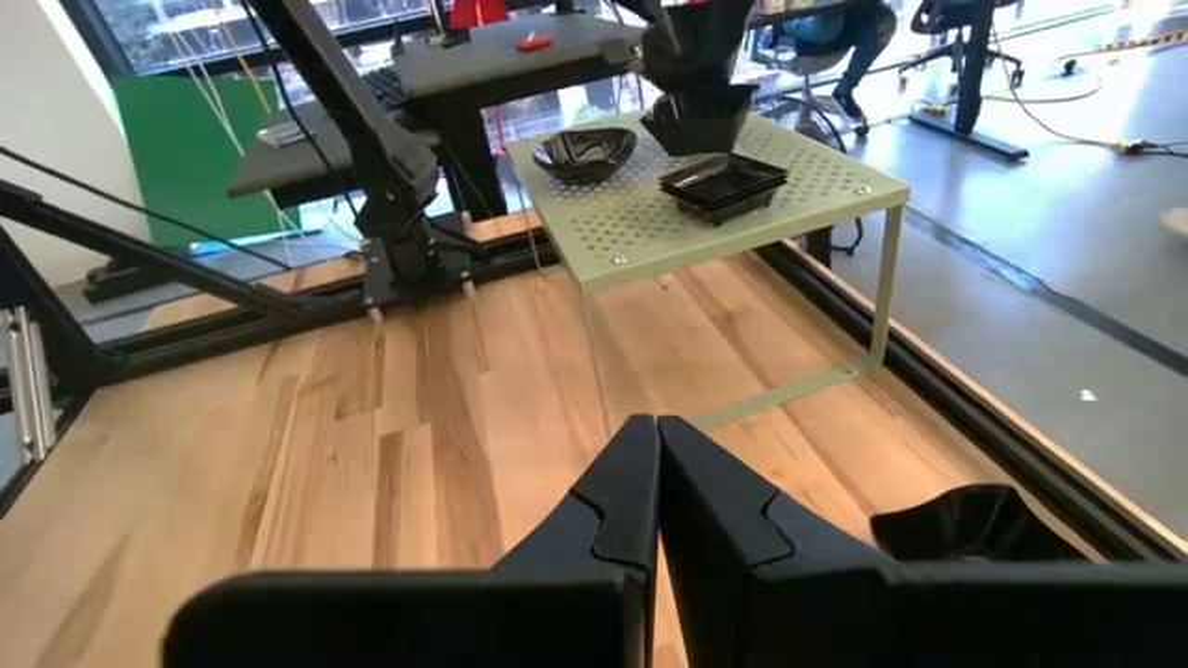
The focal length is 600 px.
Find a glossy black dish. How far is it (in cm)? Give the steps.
Location: (580, 156)
Edges: (535, 160), (630, 154)
Apparent span = √((630 − 535)² + (160 − 154)²) = 95 px
Actual span ≈ 7.6 cm
Depth = focal length × actual span ÷ apparent span = 600 × 7.6 ÷ 95 = 48.0 cm
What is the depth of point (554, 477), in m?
0.44
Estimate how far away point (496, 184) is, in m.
1.10
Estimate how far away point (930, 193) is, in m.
2.57
